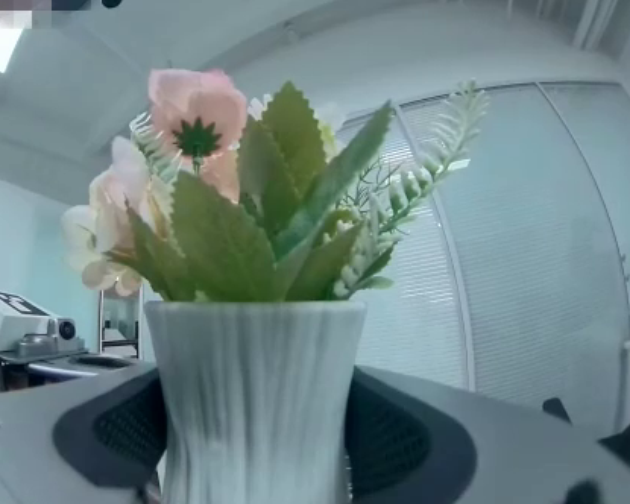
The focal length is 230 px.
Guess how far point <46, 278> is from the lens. I'd say 1.25 m.
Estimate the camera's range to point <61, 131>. It's 1.47 m away.
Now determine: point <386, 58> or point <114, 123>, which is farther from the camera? Looks like point <114, 123>.
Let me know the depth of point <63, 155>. It's about 1.53 m away.
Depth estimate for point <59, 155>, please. 1.50 m or so.
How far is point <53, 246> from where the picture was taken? Somewhere near 1.37 m.
